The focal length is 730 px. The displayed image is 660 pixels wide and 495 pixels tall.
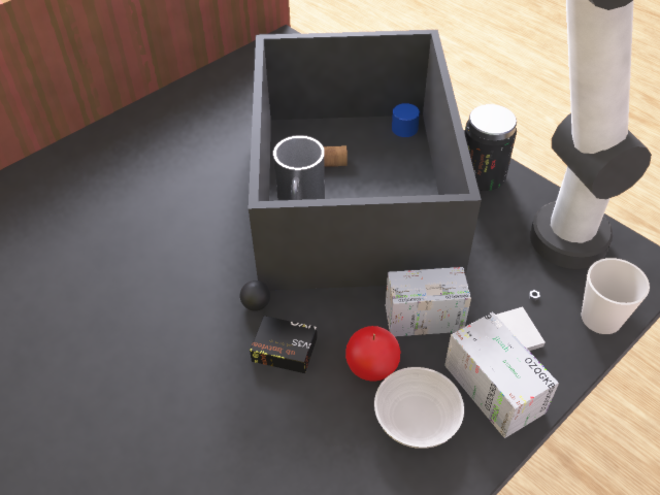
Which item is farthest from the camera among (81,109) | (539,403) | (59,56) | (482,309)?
(81,109)

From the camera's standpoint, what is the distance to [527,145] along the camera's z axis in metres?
2.287

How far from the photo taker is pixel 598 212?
3.373ft

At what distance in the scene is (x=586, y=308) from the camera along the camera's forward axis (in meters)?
0.994

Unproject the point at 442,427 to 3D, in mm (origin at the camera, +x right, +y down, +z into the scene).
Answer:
(140, 224, 907)

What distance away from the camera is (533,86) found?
98.08 inches

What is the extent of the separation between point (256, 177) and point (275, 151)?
0.454ft

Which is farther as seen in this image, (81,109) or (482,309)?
(81,109)

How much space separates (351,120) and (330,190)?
184 mm

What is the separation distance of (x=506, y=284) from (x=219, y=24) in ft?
2.472

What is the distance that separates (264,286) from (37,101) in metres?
0.533

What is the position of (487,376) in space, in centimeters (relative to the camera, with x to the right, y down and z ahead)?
(18.9, 15.6, 87.8)

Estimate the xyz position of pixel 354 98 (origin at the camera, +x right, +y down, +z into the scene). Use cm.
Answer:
(4.3, -26.3, 128.7)

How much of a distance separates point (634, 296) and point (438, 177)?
353 millimetres

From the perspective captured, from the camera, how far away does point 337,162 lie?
1.212m

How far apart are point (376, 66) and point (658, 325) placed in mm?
1076

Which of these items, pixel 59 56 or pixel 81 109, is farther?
pixel 81 109

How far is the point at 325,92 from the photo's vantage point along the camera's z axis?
4.183 ft

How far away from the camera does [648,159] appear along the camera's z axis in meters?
0.952

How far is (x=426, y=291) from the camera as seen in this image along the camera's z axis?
3.150 feet

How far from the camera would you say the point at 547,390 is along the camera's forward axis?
86.4cm

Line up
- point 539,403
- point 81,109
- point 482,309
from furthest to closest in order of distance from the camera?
point 81,109 > point 482,309 > point 539,403

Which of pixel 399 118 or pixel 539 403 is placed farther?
pixel 399 118
